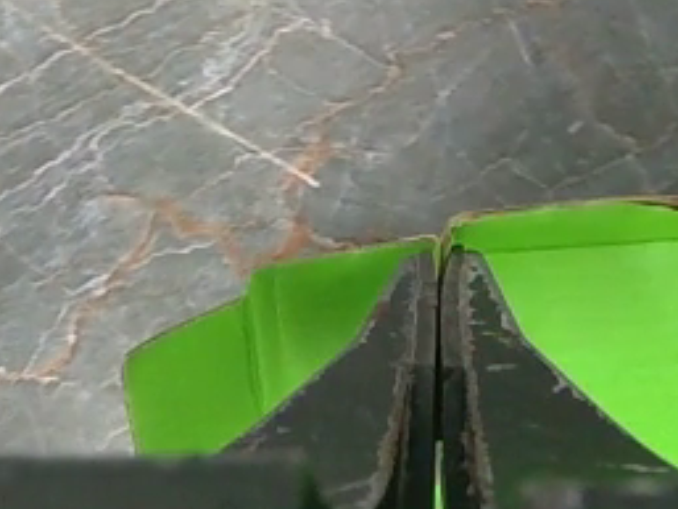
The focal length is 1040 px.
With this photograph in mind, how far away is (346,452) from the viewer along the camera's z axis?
0.277 ft

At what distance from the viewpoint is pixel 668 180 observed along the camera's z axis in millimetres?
197

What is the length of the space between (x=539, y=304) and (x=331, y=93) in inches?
2.57

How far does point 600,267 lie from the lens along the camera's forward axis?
161 millimetres

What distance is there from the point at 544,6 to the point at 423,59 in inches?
1.06

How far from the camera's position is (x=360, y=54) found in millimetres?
203

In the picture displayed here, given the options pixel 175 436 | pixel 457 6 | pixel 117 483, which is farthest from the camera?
pixel 457 6

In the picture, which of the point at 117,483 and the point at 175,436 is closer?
the point at 117,483

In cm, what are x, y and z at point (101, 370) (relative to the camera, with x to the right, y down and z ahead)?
(-4.4, 2.1, 20.3)

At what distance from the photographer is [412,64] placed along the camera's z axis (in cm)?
20.2

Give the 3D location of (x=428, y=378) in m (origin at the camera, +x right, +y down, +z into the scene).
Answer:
(0.009, 0.012, 0.103)

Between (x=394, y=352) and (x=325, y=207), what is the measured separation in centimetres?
9.5

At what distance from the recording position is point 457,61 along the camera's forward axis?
202 mm

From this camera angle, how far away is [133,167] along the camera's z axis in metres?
0.205

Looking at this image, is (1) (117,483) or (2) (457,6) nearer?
(1) (117,483)

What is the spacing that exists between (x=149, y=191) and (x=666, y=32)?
0.350ft

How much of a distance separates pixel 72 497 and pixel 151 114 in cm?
17.5

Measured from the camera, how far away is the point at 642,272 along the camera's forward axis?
16.1cm

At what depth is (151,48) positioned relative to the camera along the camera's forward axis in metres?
0.206

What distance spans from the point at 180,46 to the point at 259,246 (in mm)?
43

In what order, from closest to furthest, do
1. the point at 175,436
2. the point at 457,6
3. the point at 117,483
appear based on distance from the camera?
1. the point at 117,483
2. the point at 175,436
3. the point at 457,6

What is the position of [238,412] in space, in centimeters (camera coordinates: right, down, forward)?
(-1.3, 2.2, 14.9)
